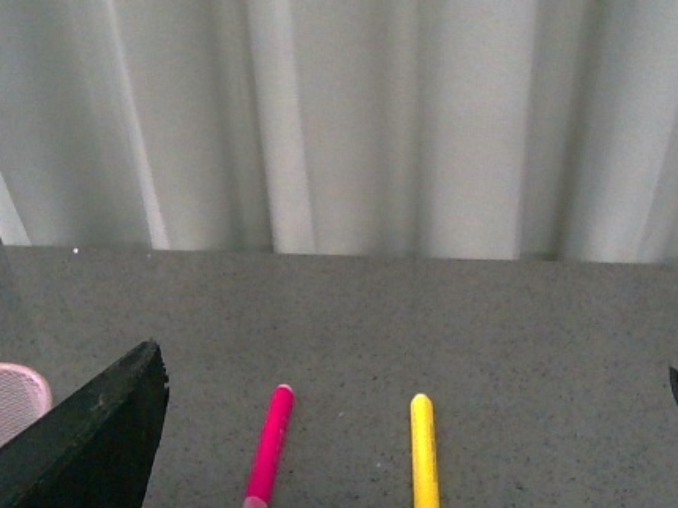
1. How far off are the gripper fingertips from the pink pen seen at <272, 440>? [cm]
36.1 cm
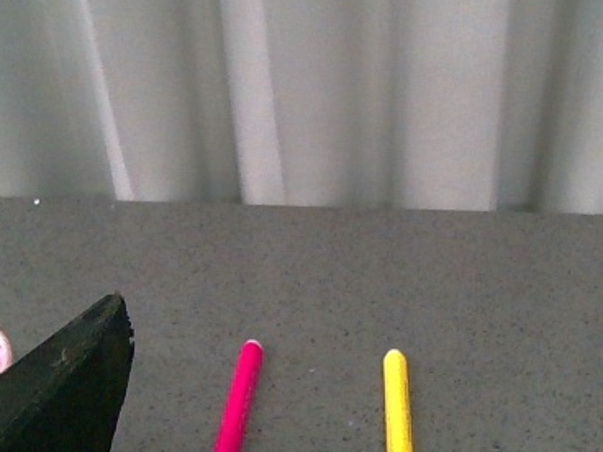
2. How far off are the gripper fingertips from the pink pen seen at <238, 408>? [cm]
35.5 cm
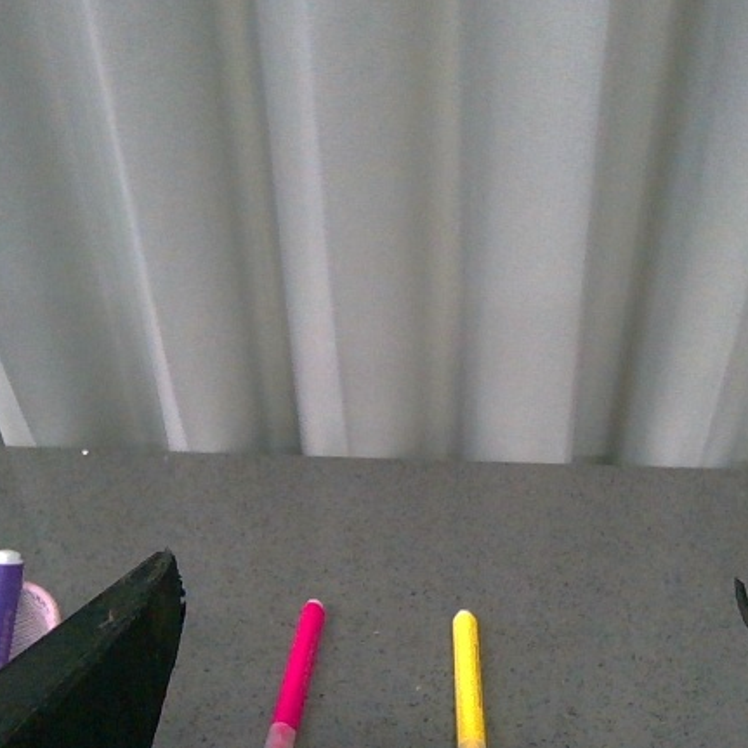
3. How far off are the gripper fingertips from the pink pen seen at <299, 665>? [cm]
35.7 cm
